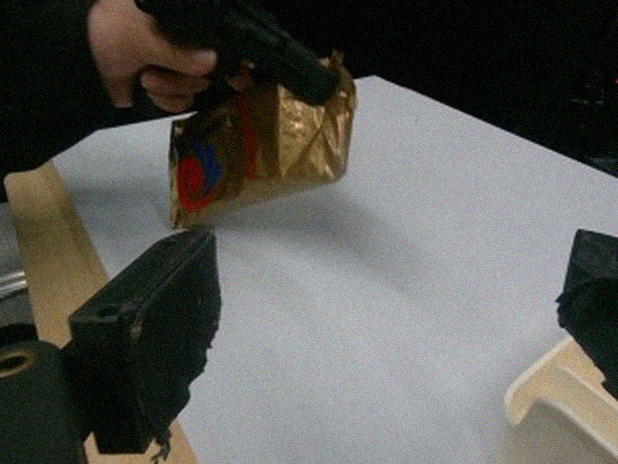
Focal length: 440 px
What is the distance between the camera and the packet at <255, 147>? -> Around 12.7 inches.
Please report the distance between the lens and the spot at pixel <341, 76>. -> Close to 11.5 inches.
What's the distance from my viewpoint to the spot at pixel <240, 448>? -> 9.3 inches, roughly.
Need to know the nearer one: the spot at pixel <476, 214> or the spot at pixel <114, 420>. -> The spot at pixel <114, 420> is in front.
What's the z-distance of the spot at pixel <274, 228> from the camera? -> 15.5 inches from the camera.
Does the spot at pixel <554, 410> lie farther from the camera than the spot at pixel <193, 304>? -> yes
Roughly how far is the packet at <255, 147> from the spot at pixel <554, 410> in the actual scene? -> About 9.7 inches, straight-line.
